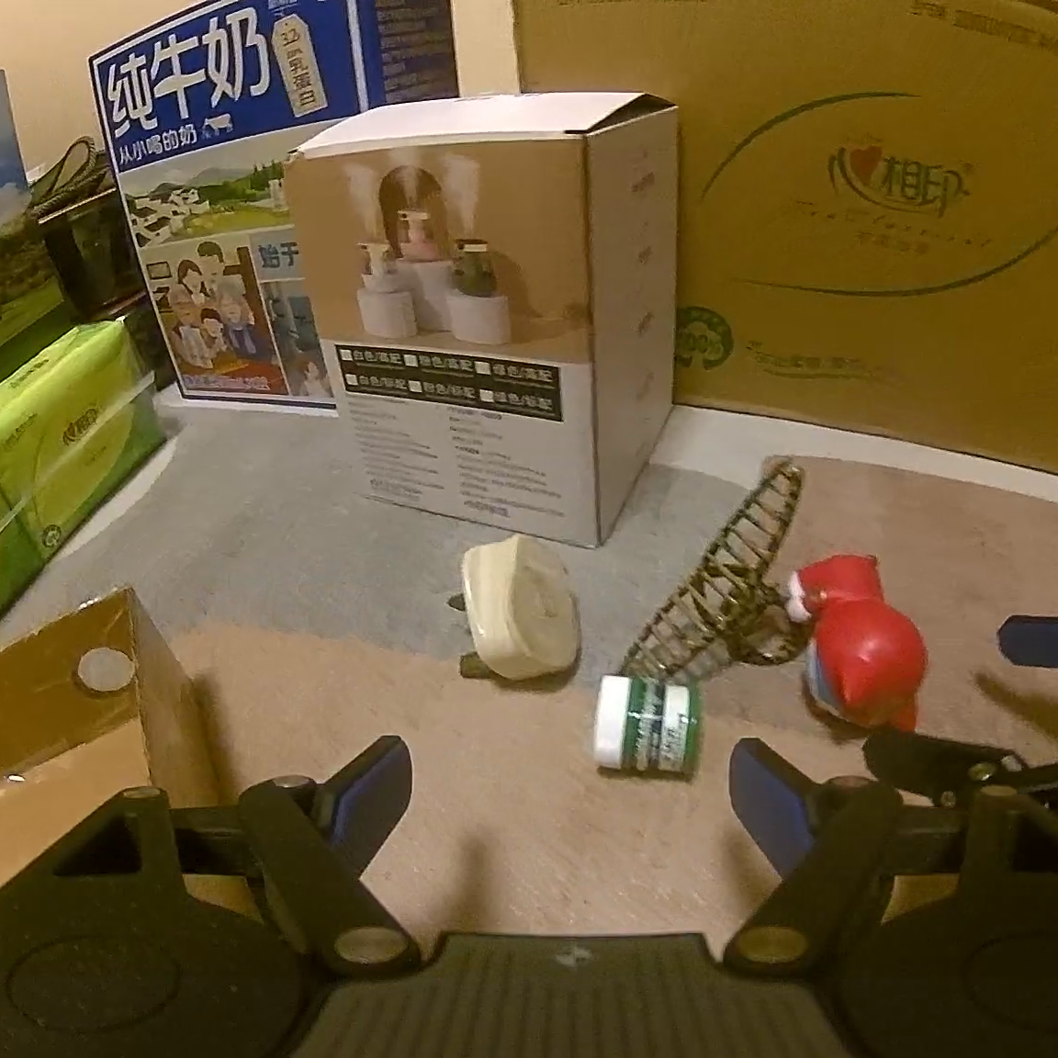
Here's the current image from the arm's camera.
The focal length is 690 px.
Width of the green bottle please. Reply in plain English. I'd say 3.4 cm.
